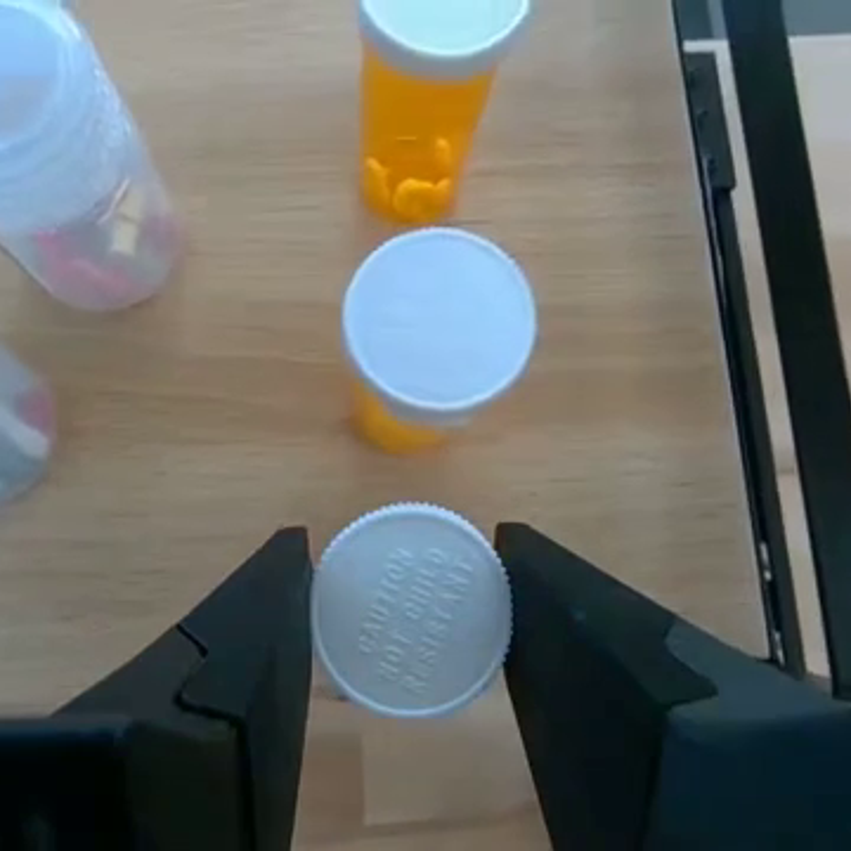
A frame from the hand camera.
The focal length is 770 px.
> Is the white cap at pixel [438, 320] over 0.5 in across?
yes
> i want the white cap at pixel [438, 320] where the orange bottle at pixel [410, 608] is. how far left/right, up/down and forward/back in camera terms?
0.2 in left; 1.4 in down; 0.4 in back
